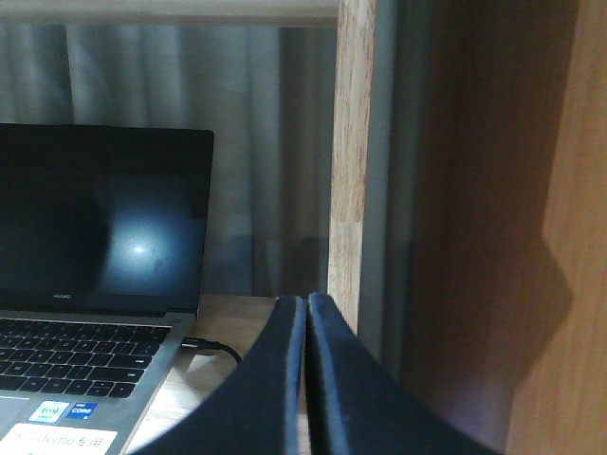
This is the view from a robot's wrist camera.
> Give me the depth of the spot at pixel (x=341, y=235). Use millimeters.
In camera coordinates, the spot at pixel (x=341, y=235) has a depth of 257 mm.
> Give me the depth of the spot at pixel (x=219, y=352). Use millimeters.
In camera coordinates, the spot at pixel (x=219, y=352) has a depth of 483 mm.
> Give me the depth of the spot at pixel (x=358, y=416). Use millimeters.
In camera coordinates, the spot at pixel (x=358, y=416) has a depth of 69 mm.
> Give me the depth of the spot at pixel (x=204, y=339). Use millimeters.
In camera coordinates, the spot at pixel (x=204, y=339) has a depth of 483 mm.
> Give me the depth of the spot at pixel (x=125, y=279). Use millimeters.
In camera coordinates, the spot at pixel (x=125, y=279) has a depth of 540 mm.
> Give me the depth of the spot at pixel (x=105, y=285). Use millimeters.
In camera coordinates, the spot at pixel (x=105, y=285) has a depth of 540 mm.
> From this vantage point, how far off is the spot at pixel (x=102, y=247)? Use millimeters.
Relative to the camera, the spot at pixel (x=102, y=247) sits at a depth of 548 mm.
> How far from the spot at pixel (x=105, y=285) is the spot at pixel (x=341, y=235)? Use millimeters.
The estimated distance from the spot at pixel (x=105, y=285) to the spot at pixel (x=341, y=235) is 380 mm.
